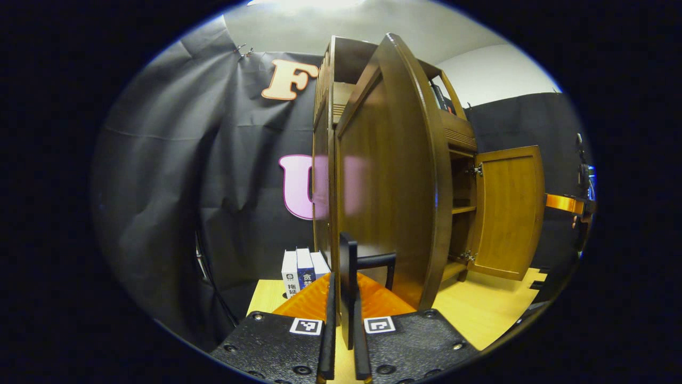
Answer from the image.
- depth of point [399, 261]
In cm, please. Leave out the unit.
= 13.3
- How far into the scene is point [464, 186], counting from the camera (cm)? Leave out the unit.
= 54.7
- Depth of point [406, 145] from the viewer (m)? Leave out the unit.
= 0.130
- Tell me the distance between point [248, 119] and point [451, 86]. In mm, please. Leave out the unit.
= 931
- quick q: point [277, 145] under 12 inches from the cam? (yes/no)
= No
